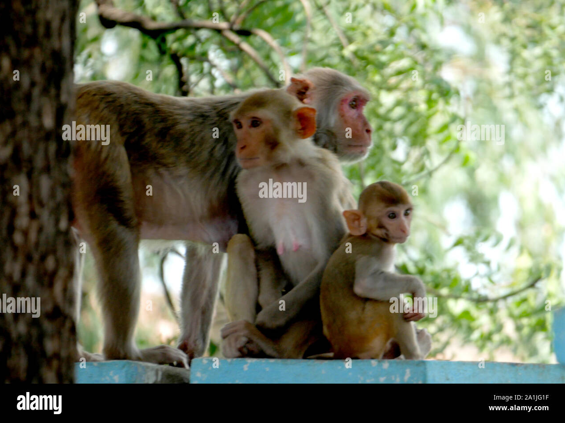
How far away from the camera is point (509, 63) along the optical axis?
7.46 meters

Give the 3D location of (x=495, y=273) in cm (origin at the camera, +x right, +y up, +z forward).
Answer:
(170, -50, 584)

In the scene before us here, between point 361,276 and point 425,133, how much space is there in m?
3.04

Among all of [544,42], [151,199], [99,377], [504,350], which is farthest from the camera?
[504,350]

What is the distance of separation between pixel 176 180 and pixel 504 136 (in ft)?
21.2

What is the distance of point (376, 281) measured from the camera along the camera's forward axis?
292 centimetres

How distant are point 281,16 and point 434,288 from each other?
2.48m

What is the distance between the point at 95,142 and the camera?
332cm

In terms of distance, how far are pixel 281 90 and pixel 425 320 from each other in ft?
9.66

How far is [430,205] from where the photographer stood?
923cm

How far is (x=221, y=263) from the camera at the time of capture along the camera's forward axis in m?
4.05

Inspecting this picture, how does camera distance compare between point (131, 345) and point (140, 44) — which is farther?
point (140, 44)

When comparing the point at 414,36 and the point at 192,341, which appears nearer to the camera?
the point at 192,341

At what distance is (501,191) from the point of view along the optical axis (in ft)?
31.4

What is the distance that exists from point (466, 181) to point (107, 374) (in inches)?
306

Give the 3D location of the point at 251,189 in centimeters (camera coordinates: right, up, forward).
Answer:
(-14, 10, 338)

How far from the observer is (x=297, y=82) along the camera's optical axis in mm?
3889

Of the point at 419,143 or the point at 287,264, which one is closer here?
the point at 287,264

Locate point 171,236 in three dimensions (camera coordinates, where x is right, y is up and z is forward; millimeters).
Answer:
(-568, -128, 3754)

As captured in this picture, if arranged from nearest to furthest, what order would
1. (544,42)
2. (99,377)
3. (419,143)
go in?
(99,377) → (419,143) → (544,42)

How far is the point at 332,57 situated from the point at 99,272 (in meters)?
3.25

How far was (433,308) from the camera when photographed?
17.2 feet

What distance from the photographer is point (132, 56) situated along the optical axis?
678cm
